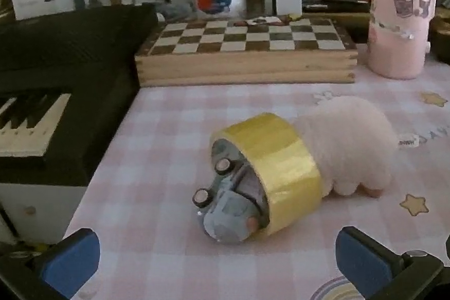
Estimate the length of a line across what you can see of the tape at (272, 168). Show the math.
Actual size ≈ 7.8 cm
Edge pixels: (242, 122), (299, 218)
Size in pixels = sqrt((299 - 242)^2 + (218 - 122)^2) = 112 px
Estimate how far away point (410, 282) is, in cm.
7.7
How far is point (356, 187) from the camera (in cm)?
30.1
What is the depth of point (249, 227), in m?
0.262
